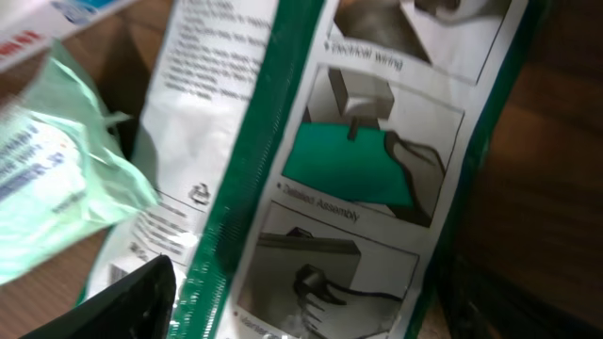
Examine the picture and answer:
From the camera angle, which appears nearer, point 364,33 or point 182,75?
point 364,33

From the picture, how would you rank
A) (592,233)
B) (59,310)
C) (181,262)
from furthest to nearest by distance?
(59,310), (181,262), (592,233)

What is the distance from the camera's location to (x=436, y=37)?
0.306ft

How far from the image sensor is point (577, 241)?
0.091 m

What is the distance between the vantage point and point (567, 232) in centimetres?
9.2

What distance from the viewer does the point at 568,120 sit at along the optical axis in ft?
0.306

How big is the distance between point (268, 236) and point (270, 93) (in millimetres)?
50

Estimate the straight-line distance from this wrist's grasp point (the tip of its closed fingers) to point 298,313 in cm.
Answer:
1.3

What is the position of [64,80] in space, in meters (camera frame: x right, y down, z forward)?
(-0.095, -0.036, 0.123)

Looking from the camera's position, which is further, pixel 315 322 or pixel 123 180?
pixel 123 180

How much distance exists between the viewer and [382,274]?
0.306 ft

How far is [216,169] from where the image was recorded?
116 millimetres

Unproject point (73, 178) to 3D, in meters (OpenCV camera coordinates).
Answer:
(-0.092, 0.004, 0.124)

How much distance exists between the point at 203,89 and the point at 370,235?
84 millimetres

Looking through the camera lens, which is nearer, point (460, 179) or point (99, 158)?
point (460, 179)

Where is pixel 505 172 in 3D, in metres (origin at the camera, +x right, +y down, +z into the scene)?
(0.067, 0.002, 0.098)

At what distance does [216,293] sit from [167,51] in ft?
0.334

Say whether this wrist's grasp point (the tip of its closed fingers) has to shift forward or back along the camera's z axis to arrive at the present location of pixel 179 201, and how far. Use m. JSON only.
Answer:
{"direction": "forward", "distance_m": 0.026}

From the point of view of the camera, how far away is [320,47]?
102 millimetres

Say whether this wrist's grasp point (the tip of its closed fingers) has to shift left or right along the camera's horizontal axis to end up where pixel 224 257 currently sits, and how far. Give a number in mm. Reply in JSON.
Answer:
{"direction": "left", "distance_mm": 26}

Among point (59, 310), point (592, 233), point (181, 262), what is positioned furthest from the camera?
point (59, 310)

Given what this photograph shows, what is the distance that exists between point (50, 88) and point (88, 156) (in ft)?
0.104

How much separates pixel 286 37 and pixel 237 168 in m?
0.050

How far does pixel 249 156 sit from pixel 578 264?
0.109m

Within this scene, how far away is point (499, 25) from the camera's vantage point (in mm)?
92

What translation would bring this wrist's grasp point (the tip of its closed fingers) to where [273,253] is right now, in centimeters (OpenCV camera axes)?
(-0.8, -0.6, 0.7)

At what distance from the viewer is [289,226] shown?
101mm
